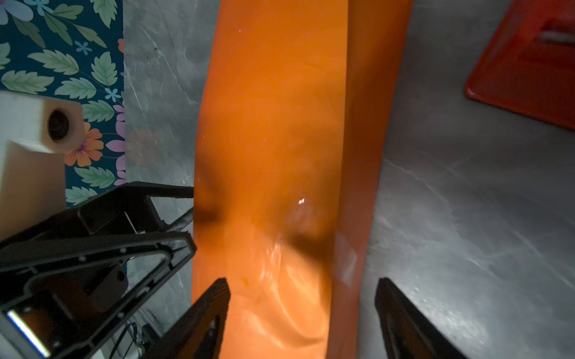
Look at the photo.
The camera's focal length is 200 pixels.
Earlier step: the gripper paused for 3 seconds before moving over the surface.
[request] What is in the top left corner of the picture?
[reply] A dark surface with a floral pattern
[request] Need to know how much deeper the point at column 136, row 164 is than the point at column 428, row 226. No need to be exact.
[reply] 0.32 metres
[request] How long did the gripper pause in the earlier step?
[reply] The gripper paused for 3 seconds.
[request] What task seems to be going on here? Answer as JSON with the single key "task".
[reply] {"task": "grasping the long shiny item in the middle"}
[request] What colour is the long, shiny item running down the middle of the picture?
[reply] Orange
